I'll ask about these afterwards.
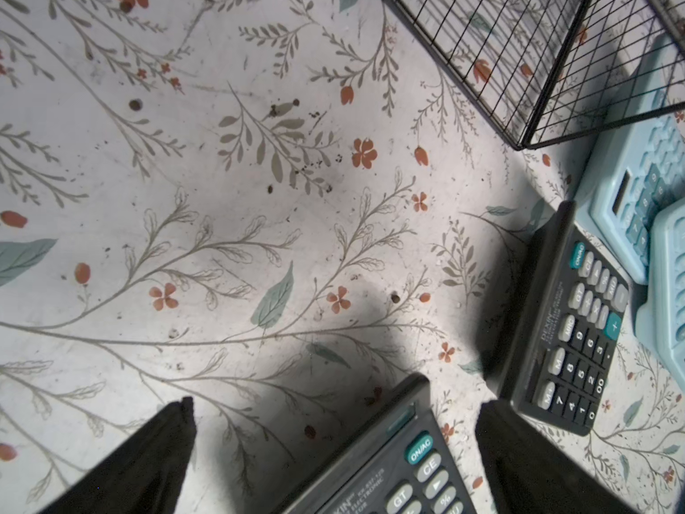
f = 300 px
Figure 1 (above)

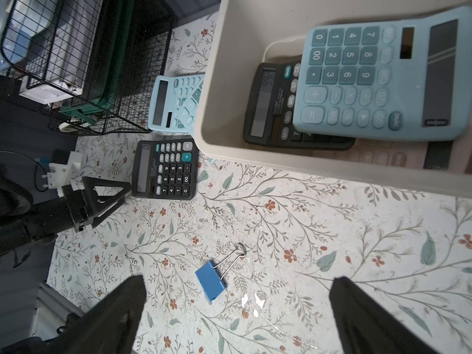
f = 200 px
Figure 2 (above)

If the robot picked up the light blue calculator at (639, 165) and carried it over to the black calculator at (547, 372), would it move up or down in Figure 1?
down
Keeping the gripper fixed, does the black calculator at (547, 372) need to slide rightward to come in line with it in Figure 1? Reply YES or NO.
NO
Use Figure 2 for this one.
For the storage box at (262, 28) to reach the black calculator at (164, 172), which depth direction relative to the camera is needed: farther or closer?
farther
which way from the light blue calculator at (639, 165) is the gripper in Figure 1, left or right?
left
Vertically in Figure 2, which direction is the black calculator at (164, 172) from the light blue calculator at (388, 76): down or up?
down
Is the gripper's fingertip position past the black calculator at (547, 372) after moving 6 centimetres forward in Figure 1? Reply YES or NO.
NO
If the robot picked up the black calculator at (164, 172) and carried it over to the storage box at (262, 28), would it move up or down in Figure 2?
up
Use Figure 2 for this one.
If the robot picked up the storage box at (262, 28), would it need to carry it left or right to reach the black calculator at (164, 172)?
left
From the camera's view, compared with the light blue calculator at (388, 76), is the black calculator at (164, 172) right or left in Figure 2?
left
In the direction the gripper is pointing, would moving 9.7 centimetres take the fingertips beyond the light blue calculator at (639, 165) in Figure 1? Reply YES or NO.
NO
